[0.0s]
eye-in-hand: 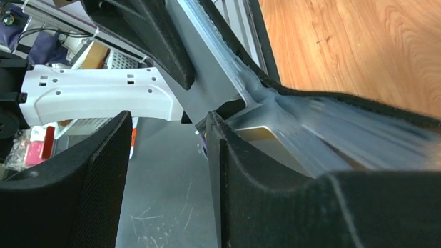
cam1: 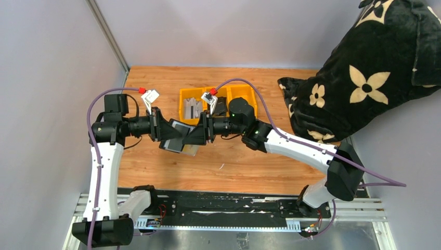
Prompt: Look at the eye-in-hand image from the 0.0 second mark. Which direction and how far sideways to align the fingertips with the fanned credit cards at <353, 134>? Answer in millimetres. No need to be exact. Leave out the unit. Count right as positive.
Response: +64

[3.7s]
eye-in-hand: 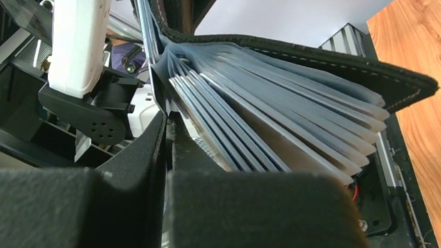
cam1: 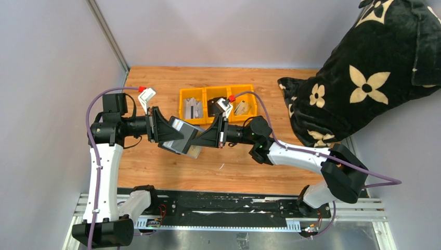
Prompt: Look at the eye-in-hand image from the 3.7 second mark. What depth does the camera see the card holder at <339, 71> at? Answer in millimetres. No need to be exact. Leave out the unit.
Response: 93

